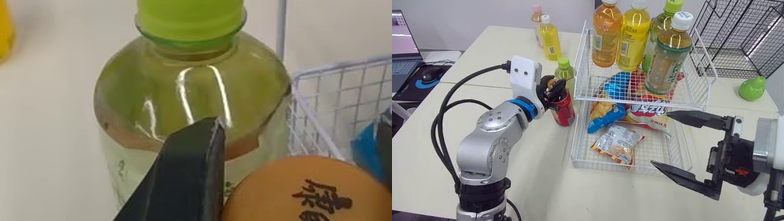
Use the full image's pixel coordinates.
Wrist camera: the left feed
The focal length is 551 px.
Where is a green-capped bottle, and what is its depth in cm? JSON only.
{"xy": [190, 74], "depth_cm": 15.3}
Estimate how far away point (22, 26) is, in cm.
40.8
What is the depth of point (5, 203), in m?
0.277
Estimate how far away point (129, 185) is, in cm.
17.0
